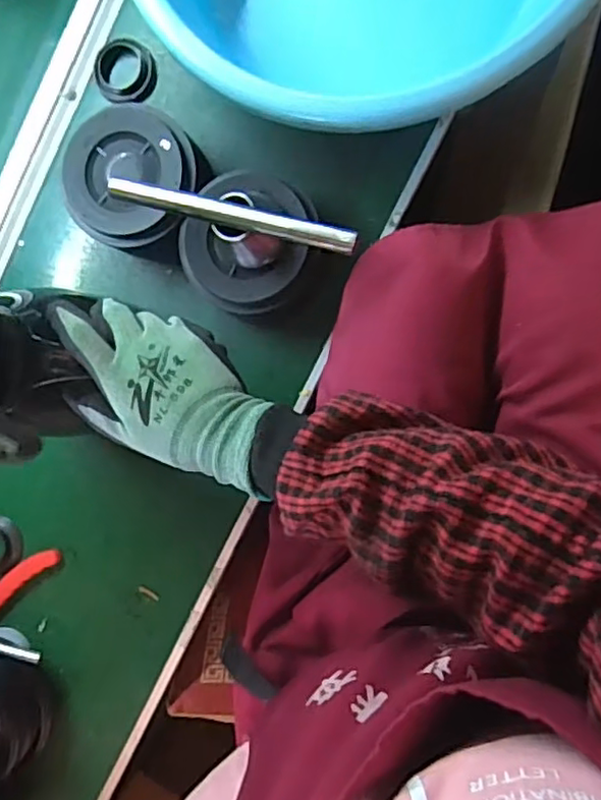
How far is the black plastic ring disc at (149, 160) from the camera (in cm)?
59.2
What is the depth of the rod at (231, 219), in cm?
48.9
